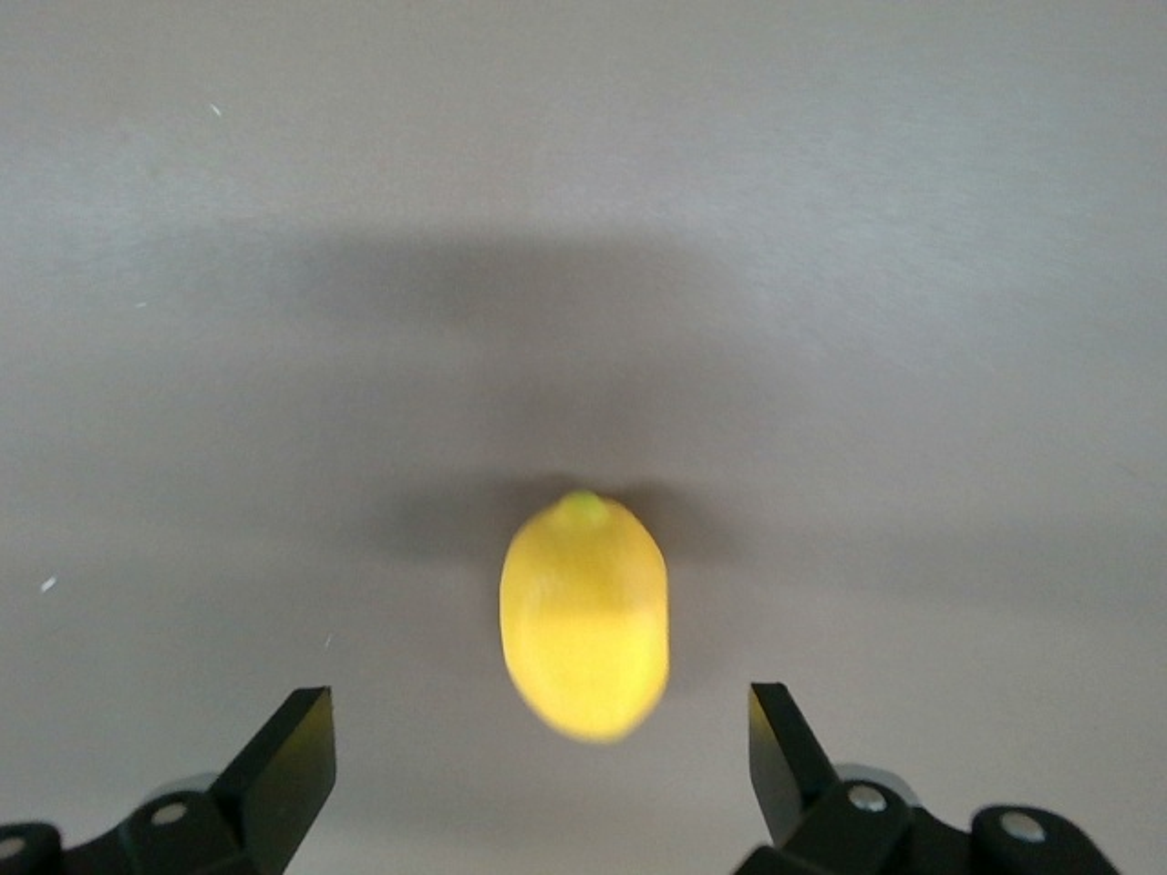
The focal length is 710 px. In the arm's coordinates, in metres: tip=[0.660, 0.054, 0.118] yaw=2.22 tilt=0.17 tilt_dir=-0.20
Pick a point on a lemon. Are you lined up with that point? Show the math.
Lemon: at (586, 582)
Where the gripper would land: (578, 581)
Offset right in the picture ~ 0.002 m
Offset up in the picture ~ 0.000 m
Picture right, in the arm's axes = (cos(yaw), sin(yaw)) = (cos(2.22), sin(2.22)) = (-0.605, 0.797)
Picture up, in the arm's axes = (-sin(yaw), cos(yaw)) = (-0.797, -0.605)
Move = offset right * picture right + offset up * picture up = 0.002 * (-0.605, 0.797) + 0.000 * (-0.797, -0.605) = (-0.001, 0.002) m
Goal = tip + move = (0.660, 0.054) + (-0.001, 0.002) = (0.659, 0.056) m
Distance to move = sqrt((-0.001)**2 + 0.002**2) = 0.002 m
Lined up (within 0.02 m)? 0.002 < 0.02, so yes
